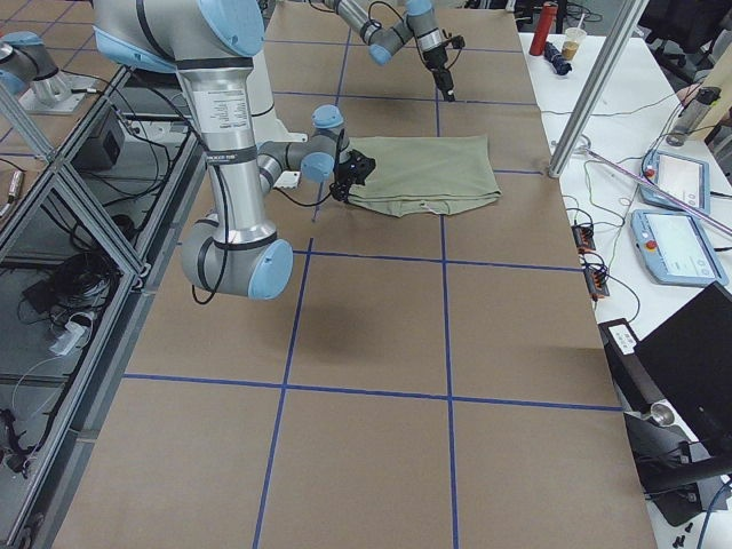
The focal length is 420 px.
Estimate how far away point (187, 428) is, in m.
0.962
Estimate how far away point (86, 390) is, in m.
1.780
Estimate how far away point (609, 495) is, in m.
0.888
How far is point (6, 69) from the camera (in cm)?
145.5
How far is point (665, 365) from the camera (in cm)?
94.3
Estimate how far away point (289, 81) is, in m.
1.769
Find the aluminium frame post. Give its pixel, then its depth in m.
(629, 18), 1.016 m
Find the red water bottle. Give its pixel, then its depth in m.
(547, 18), 1.943 m
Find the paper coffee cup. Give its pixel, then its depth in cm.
(573, 36), 200.6 cm
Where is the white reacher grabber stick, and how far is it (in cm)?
(582, 149), 167.5 cm
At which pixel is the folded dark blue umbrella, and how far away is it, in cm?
(561, 65), 196.7 cm
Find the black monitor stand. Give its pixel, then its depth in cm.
(678, 476), 89.7 cm
